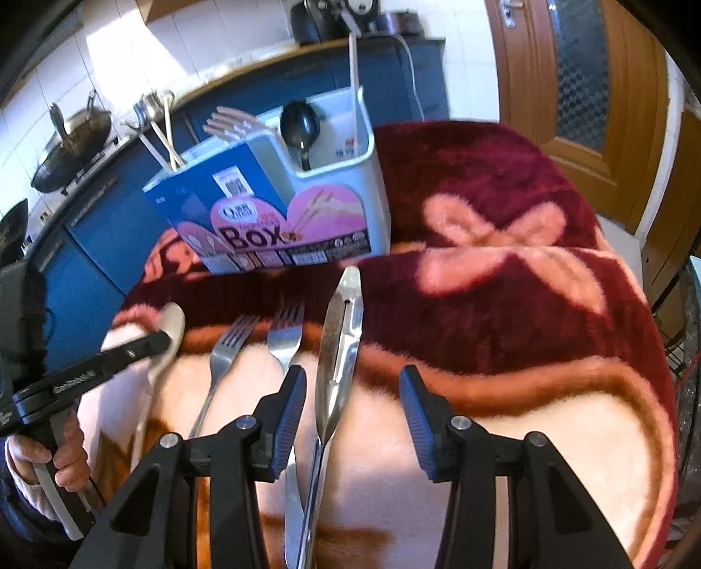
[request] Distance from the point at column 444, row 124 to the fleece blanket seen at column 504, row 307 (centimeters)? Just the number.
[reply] 36.1
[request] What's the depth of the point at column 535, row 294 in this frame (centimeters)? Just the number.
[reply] 14.2
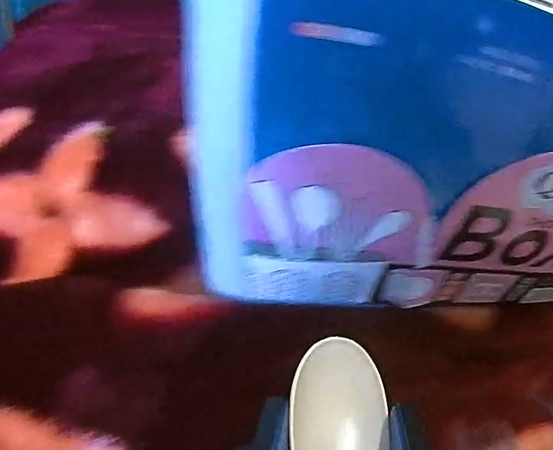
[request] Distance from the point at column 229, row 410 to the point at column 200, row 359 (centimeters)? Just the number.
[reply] 1.9
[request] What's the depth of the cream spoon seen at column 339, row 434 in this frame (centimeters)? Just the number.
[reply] 10.9
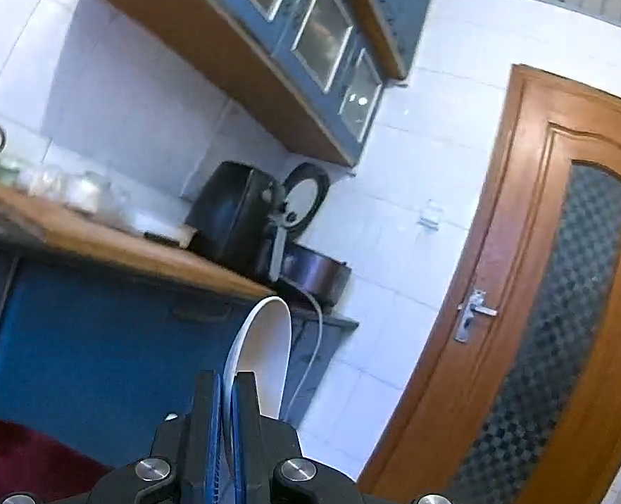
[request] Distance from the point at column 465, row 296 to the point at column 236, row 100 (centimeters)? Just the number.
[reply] 99.7
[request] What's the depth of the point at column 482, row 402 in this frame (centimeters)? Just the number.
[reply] 130.8
